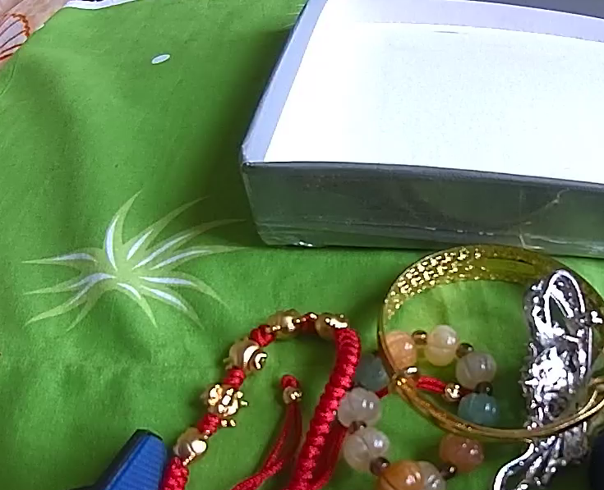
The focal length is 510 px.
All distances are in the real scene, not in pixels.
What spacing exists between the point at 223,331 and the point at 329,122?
0.094m

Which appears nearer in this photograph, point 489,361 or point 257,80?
point 489,361

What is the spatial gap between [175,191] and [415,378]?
110 mm

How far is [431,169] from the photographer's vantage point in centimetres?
12.2

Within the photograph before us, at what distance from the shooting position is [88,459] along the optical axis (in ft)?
0.377

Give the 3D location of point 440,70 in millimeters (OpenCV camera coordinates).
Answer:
(60, -80, 213)

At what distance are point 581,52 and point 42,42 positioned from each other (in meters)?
0.340

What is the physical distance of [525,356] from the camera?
103mm

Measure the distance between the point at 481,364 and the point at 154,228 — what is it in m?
0.112

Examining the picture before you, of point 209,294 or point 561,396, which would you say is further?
point 209,294

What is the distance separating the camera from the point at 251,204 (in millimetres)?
141

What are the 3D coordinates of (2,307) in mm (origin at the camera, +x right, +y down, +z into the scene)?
(-105, 18, 152)

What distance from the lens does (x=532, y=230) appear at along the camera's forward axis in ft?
0.426

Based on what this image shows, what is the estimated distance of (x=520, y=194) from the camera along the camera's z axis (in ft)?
0.396

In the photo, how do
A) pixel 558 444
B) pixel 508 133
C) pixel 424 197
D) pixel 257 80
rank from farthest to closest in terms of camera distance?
1. pixel 257 80
2. pixel 508 133
3. pixel 424 197
4. pixel 558 444

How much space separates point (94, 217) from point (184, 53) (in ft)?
0.418

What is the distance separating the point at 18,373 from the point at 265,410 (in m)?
0.080

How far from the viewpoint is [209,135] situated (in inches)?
7.90

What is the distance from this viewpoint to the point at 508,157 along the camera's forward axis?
0.550ft

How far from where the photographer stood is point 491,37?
0.763 feet

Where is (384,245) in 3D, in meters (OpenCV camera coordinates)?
(0.024, 0.000, 0.145)

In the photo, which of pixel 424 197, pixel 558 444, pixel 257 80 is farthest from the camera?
pixel 257 80

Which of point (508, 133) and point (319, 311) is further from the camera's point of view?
point (508, 133)
